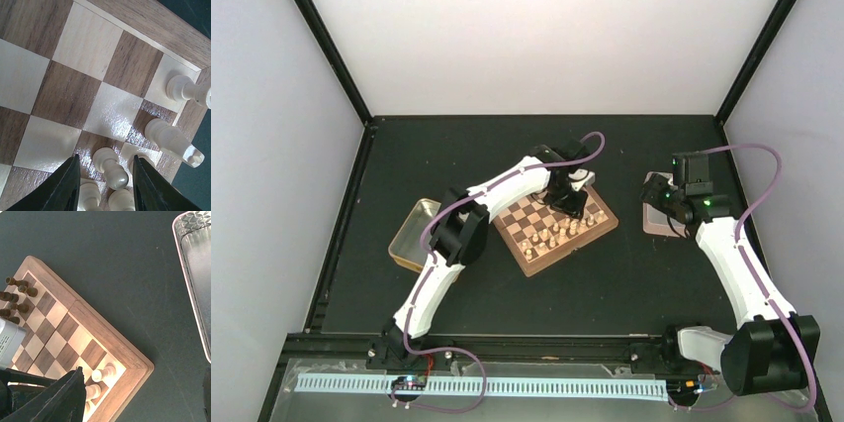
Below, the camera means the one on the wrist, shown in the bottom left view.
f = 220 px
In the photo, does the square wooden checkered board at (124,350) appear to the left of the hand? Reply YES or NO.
YES

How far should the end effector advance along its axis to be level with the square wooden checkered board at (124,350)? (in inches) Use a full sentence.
Projected onto the approach axis, the distance from the fingertips to the square wooden checkered board at (124,350) comes to 5.7 in.

